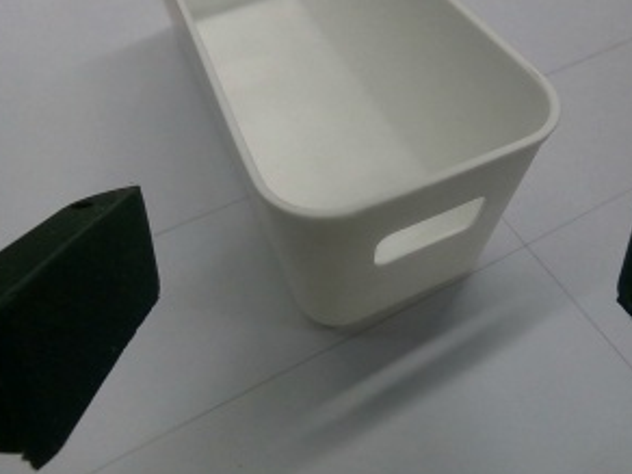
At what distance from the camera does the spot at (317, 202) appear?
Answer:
24.0 centimeters
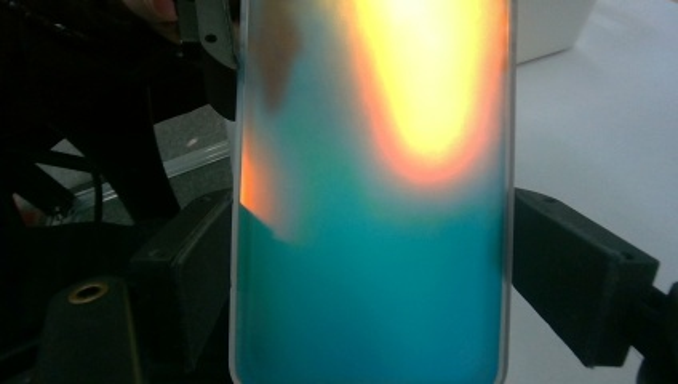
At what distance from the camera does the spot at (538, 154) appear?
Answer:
28.0 centimeters
